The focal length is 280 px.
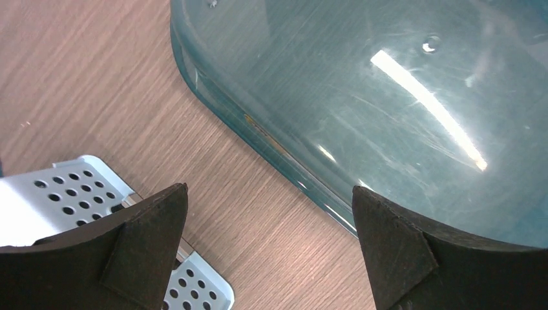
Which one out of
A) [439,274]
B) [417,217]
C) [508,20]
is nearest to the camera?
[439,274]

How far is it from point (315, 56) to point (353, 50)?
33 millimetres

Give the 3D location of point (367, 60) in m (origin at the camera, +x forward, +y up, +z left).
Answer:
(0.244, 0.085, -0.082)

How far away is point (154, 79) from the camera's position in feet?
0.853

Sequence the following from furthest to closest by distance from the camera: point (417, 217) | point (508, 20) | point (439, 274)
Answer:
1. point (508, 20)
2. point (417, 217)
3. point (439, 274)

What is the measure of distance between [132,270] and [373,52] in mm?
240

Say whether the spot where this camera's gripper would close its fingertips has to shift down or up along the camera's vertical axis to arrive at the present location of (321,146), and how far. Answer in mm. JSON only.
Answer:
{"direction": "up", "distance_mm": 27}

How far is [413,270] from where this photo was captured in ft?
0.275

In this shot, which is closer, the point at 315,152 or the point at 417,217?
the point at 417,217

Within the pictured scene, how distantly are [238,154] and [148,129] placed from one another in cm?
8.9

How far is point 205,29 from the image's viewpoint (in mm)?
170

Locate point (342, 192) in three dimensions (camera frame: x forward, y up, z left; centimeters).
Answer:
(25.4, -3.2, -6.2)

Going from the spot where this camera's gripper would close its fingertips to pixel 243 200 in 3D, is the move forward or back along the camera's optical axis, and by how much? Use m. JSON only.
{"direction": "forward", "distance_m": 0.112}

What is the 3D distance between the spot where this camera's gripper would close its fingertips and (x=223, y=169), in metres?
0.120

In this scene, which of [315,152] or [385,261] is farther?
[315,152]

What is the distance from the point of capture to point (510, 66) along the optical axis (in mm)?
236

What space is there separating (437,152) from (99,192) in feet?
0.990

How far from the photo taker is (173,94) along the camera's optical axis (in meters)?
0.260

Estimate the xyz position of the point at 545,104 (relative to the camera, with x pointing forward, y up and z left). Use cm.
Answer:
(23.6, 4.4, -23.1)

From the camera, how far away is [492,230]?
246mm

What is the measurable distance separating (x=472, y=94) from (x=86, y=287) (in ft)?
0.954

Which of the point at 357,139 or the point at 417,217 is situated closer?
the point at 417,217

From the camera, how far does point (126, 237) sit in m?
0.087

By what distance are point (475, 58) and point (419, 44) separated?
0.161ft

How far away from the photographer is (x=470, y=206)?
24.6cm

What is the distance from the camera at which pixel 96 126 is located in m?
0.267

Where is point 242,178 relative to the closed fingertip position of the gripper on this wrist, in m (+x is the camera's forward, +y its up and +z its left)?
(0.111, -0.003, 0.027)
